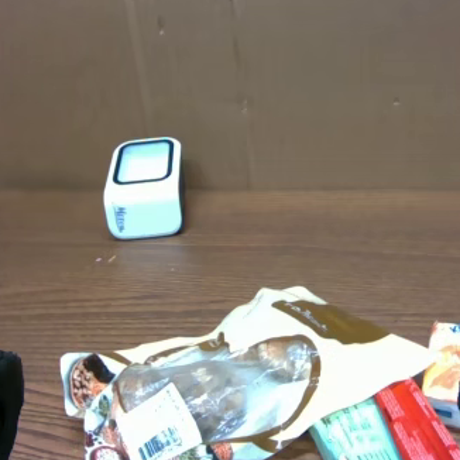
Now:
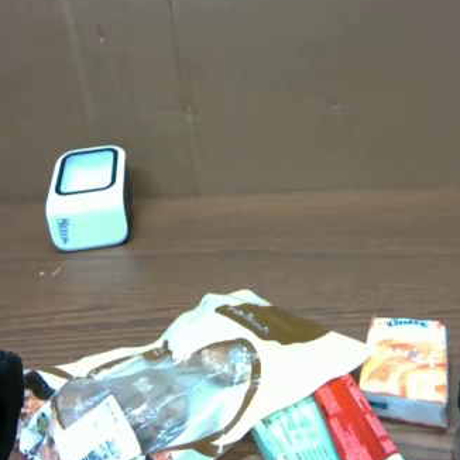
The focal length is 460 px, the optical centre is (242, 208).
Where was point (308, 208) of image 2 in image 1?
[362, 206]
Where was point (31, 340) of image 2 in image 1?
[89, 324]
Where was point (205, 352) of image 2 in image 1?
[262, 346]
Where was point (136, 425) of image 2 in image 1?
[196, 414]
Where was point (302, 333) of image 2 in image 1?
[361, 334]
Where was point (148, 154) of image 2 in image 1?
[203, 146]
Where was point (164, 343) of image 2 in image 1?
[219, 335]
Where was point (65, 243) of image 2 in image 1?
[121, 231]
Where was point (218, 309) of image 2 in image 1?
[274, 304]
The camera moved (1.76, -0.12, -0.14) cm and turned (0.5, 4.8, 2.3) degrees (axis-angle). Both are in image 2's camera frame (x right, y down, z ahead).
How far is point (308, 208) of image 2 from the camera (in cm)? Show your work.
Same point in image 1: (362, 206)
Lens distortion: small
Corrected for the turn = (362, 206) rotated by (-0.5, -4.8, -2.3) degrees = (322, 206)
Disparity in x = 322 − 308 = 14 px
Pixels from centre = 322 − 242 = 80 px
Depth = (focal length × move right − pixels from centre × move ahead) / disparity = (460 × 1.76 − 80 × (-0.14)) / 14 = (809.6 − (-11.2)) / 14 = 820.8 / 14 = 58.6 cm
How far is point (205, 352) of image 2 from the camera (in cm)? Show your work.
Same point in image 1: (262, 346)
Lens distortion: small
Corrected for the turn = (262, 346) rotated by (-0.5, -4.8, -2.3) degrees = (229, 350)
Disparity in x = 229 − 205 = 24 px
Pixels from centre = 229 − 242 = -13 px
Depth = (focal length × move right − pixels from centre × move ahead) / disparity = (460 × 1.76 − (-13) × (-0.14)) / 24 = (809.6 − 1.82) / 24 = 807.78 / 24 = 33.7 cm
